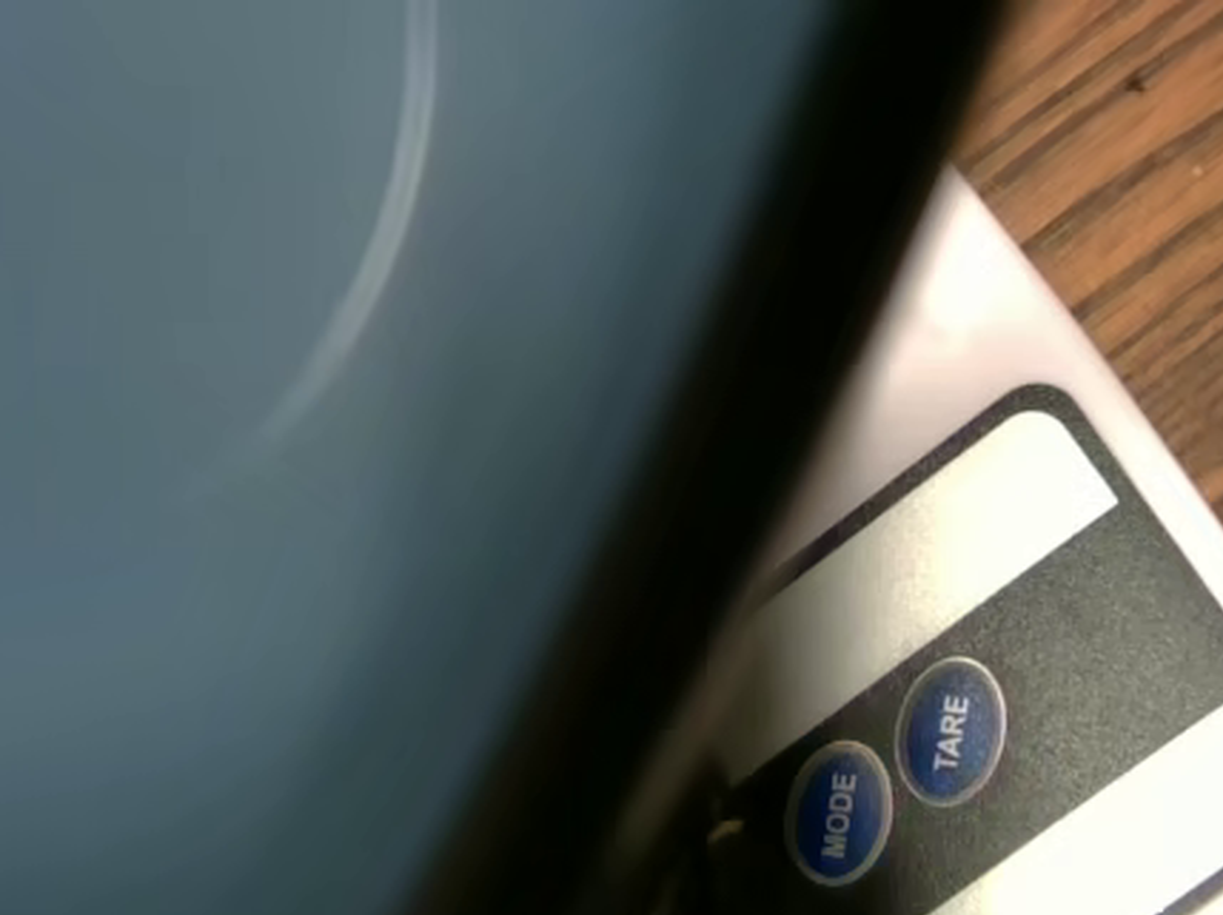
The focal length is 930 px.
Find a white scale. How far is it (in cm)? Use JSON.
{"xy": [1044, 756], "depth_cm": 9.5}
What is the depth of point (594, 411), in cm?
11.4
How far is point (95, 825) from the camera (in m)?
0.12
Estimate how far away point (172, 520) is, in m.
0.12
